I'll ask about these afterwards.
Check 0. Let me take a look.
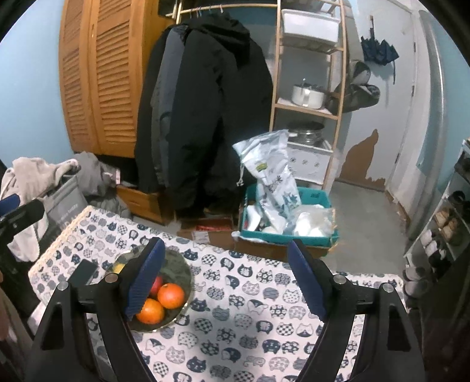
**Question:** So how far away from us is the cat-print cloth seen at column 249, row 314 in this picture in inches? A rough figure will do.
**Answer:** 14 inches.

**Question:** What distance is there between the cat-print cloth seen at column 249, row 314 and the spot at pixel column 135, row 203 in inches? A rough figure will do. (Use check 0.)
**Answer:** 36 inches.

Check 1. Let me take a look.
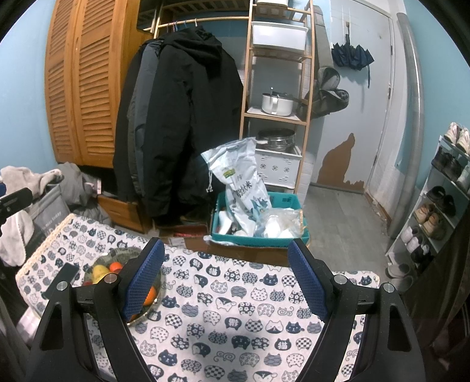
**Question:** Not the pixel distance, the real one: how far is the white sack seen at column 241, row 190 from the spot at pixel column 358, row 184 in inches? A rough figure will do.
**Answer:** 63 inches.

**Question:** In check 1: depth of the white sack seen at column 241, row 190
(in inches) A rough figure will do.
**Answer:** 26 inches.

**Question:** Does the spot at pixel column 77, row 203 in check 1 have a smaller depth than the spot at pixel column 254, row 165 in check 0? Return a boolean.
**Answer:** False

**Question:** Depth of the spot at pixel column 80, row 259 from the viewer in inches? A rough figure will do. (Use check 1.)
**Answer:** 17 inches.

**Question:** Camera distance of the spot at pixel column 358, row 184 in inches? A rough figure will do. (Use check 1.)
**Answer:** 64 inches.

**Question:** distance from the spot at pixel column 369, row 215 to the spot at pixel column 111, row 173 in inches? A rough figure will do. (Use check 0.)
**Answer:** 73 inches.

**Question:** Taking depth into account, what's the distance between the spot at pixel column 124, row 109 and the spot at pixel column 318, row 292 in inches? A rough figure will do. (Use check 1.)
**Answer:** 32 inches.

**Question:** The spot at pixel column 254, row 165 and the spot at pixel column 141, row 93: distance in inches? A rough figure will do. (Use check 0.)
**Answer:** 20 inches.

